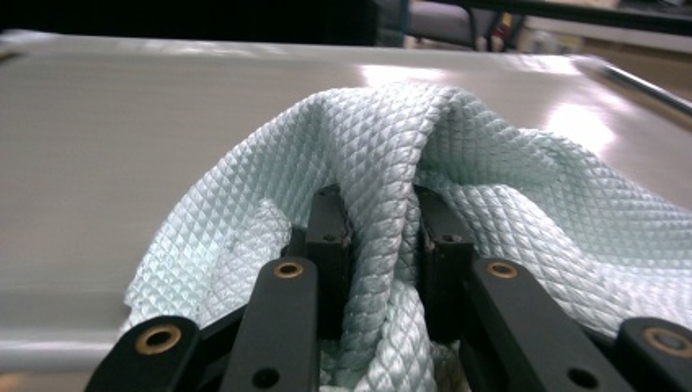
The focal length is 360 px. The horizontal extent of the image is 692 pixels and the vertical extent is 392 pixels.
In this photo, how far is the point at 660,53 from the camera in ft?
3.810

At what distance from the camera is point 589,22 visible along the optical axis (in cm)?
97.9

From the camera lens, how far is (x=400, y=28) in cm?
188.9

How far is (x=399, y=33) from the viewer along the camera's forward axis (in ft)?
6.219

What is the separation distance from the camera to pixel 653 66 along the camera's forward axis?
1185mm

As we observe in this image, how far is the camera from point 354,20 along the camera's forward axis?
4.607 ft

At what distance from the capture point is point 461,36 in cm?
302.1

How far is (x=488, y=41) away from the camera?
11.139 ft

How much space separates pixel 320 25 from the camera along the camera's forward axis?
1375mm
